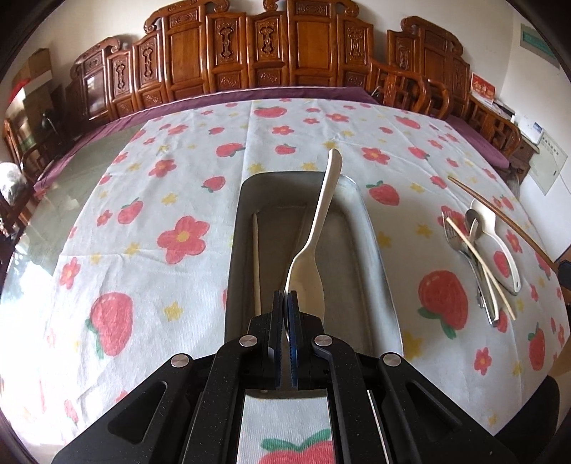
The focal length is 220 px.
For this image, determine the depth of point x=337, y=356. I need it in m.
0.07

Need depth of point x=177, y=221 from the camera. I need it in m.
0.26

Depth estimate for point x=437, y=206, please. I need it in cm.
28

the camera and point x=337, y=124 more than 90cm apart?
No.

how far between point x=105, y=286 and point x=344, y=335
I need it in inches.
11

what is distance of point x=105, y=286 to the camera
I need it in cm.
20

